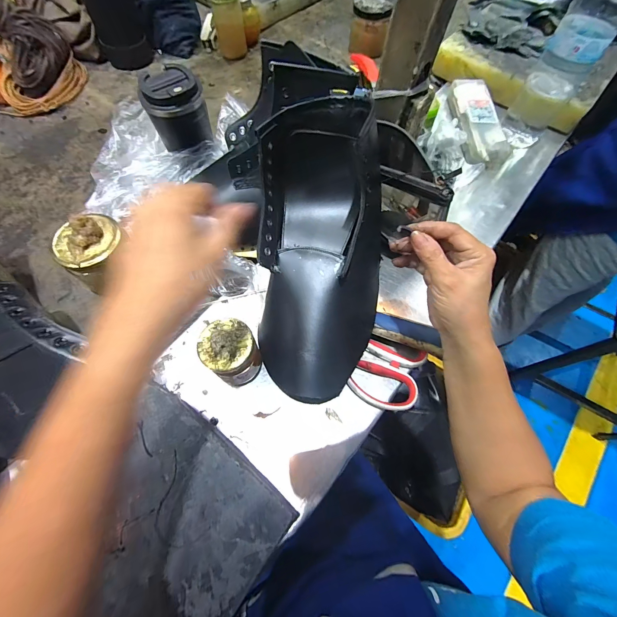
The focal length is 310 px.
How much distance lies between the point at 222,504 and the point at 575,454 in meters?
1.32

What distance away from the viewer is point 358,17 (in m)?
0.63

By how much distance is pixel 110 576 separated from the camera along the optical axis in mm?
282

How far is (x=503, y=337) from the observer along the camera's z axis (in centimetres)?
88.8

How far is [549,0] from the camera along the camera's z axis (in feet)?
2.22

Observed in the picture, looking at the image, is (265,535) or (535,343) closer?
(265,535)

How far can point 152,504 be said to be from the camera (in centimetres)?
30.1

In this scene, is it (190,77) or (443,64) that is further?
(443,64)

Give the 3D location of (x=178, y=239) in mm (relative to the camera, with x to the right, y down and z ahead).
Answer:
(-82, -44, 194)

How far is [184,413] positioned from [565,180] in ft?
2.67

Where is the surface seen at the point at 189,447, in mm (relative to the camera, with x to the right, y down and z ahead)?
(-123, 145, 322)

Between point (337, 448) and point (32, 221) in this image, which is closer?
point (337, 448)

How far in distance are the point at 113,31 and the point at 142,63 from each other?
68mm

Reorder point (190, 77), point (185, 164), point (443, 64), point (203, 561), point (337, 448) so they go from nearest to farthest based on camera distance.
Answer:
point (203, 561), point (337, 448), point (190, 77), point (185, 164), point (443, 64)

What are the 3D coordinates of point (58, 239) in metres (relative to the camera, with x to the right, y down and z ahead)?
(-0.310, -0.087, 0.381)

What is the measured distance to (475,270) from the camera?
260 millimetres

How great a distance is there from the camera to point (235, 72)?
0.66 metres

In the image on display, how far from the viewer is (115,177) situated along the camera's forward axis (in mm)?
456

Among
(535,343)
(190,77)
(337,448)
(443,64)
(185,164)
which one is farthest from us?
(535,343)

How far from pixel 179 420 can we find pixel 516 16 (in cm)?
102.5

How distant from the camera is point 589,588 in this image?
0.624ft

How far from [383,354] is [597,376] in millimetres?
1377

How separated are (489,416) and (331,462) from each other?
0.17 meters
